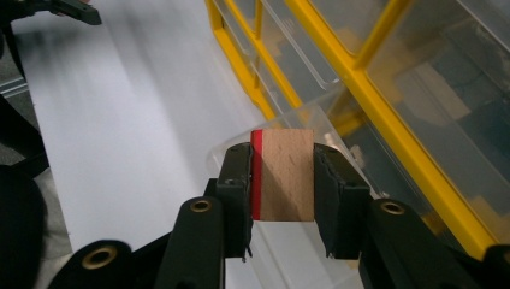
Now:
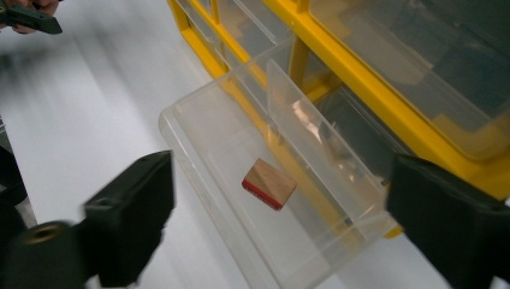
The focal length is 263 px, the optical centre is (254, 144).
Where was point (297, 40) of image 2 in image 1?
[346, 90]
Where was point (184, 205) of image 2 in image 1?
hidden
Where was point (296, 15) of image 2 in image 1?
[351, 70]
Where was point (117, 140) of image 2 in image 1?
[141, 133]
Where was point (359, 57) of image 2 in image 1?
[407, 126]
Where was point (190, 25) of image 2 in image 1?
[224, 26]
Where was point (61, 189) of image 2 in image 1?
[85, 175]
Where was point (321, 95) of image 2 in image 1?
[353, 128]
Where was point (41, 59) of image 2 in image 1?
[73, 40]
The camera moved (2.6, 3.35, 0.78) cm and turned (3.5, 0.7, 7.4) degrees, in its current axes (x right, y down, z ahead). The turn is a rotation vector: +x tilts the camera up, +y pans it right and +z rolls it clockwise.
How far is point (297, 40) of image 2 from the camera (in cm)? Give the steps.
Same point in image 1: (346, 90)
Lens distortion: small
Without the rotation = (346, 90) rotated by (-3.5, -0.7, -7.4) degrees = (335, 96)
Shift in y = 96 - 40 = 56 px
Pixels from centre = 96 - 144 = -48 px
Depth = (focal length × move down - pixels from centre × move ahead) / shift = (263 × 3.35 - (-48) × 0.78) / 56 = (881.05 - (-37.44)) / 56 = 918.49 / 56 = 16.4 cm
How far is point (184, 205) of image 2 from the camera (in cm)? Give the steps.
Same point in image 1: hidden, so can't triangulate
Depth by eye ≈ 32.5 cm
